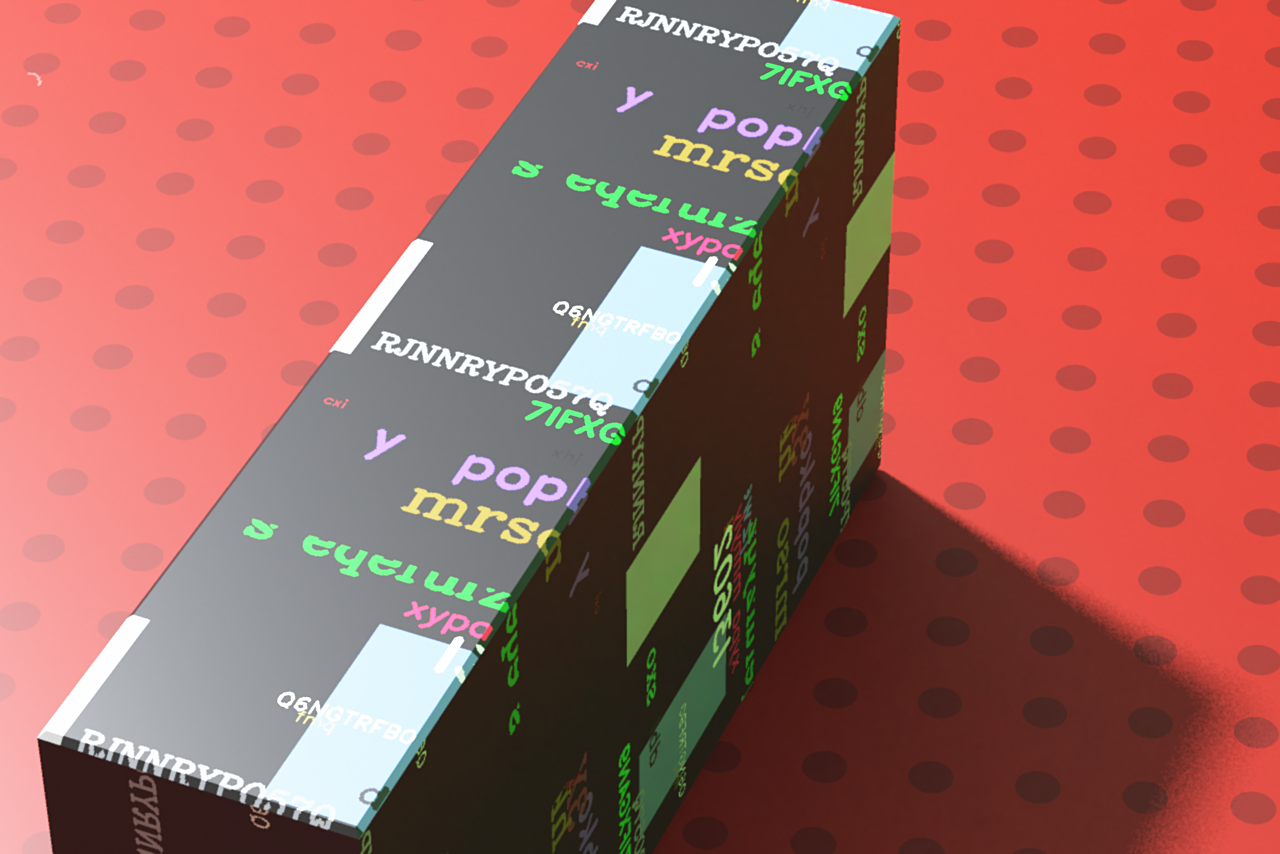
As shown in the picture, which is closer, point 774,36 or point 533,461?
point 533,461

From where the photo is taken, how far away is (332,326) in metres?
0.665

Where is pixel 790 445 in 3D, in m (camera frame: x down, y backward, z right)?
(0.003, -0.590, 0.021)

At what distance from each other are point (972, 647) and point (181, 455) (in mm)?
124

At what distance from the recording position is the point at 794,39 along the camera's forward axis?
581 millimetres

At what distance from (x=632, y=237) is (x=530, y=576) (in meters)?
0.065

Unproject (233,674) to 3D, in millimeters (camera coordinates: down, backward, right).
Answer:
(28, -487, -46)

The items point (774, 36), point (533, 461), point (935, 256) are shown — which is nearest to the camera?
point (533, 461)

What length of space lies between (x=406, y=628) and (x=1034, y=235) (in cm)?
21.7

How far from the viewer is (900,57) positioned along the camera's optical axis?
719 mm

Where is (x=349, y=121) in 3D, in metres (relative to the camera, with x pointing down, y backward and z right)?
(-0.051, -0.706, -0.048)

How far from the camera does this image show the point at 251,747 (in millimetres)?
478

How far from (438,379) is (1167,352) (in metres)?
0.171

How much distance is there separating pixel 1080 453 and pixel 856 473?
0.038m

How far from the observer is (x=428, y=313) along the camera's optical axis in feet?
1.759

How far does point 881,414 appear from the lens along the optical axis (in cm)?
63.1

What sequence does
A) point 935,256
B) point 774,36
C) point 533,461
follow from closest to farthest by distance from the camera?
point 533,461, point 774,36, point 935,256

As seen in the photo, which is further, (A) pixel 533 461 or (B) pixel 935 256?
(B) pixel 935 256

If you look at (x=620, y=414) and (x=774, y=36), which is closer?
(x=620, y=414)

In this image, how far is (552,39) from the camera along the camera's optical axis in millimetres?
723

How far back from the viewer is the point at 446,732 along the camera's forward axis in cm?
48.6

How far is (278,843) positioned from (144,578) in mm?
152

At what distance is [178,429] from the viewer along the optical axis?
646 millimetres
